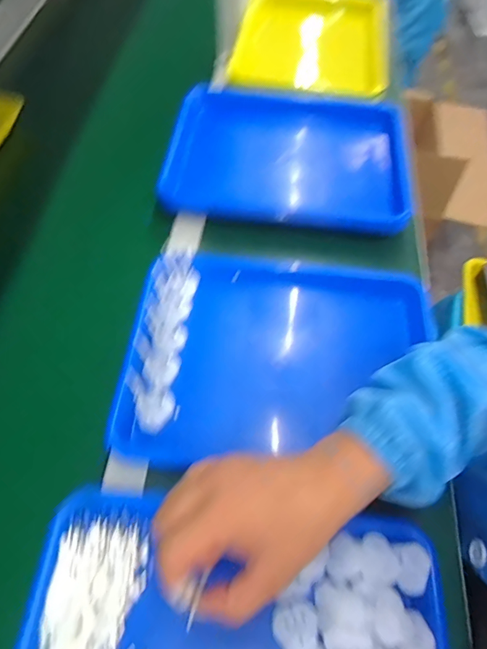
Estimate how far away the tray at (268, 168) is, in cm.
61.1
